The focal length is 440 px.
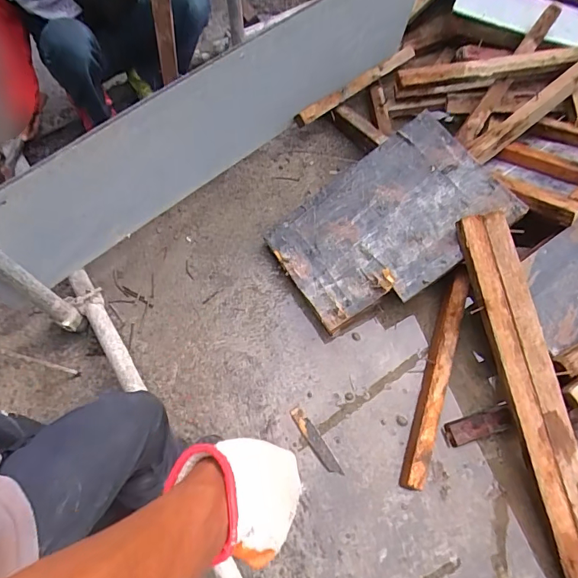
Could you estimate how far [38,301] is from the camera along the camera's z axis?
102.8 cm

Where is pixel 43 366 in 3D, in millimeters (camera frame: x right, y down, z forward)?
(-655, 207, 1188)

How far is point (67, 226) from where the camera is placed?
1.01 metres

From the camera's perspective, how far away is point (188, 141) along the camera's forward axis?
105.2 cm

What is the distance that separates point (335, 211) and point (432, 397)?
1.841 ft

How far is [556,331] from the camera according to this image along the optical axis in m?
1.08

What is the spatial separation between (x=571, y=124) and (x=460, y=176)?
42.5 cm

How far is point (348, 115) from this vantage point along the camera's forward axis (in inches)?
54.12

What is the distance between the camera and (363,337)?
1259mm

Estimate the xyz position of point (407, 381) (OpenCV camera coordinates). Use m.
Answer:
(0.311, 0.241, 1.162)

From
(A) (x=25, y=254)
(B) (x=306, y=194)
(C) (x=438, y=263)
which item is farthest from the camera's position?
(B) (x=306, y=194)

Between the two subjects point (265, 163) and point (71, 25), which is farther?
point (265, 163)

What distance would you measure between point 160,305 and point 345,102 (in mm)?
850

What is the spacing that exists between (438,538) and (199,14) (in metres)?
1.46

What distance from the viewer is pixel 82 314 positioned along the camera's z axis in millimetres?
1162

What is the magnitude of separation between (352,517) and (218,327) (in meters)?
0.60

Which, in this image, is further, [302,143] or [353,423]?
[302,143]

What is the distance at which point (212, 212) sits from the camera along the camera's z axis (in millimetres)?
1387

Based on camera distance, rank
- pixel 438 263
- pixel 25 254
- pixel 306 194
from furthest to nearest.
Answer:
pixel 306 194 > pixel 438 263 > pixel 25 254

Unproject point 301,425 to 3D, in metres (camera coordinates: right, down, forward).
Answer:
(0.033, 0.350, 1.139)

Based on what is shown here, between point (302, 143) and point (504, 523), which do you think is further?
point (302, 143)

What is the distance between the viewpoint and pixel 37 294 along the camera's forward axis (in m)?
1.00

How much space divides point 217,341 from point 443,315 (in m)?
0.62
